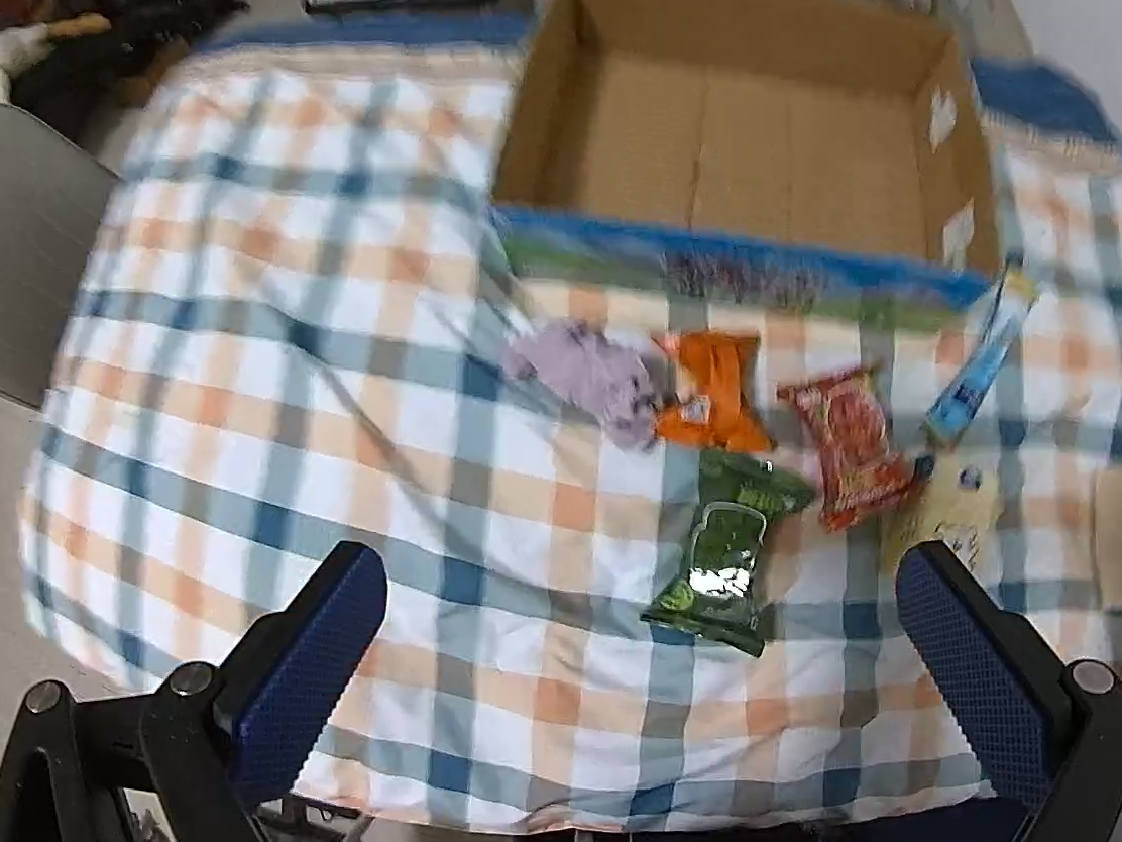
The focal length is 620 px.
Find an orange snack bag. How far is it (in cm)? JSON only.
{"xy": [710, 416], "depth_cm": 38.8}
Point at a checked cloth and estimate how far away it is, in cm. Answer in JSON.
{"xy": [278, 380], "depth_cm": 39.3}
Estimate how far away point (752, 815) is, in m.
0.34
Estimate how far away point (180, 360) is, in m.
0.40
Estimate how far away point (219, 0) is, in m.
1.39
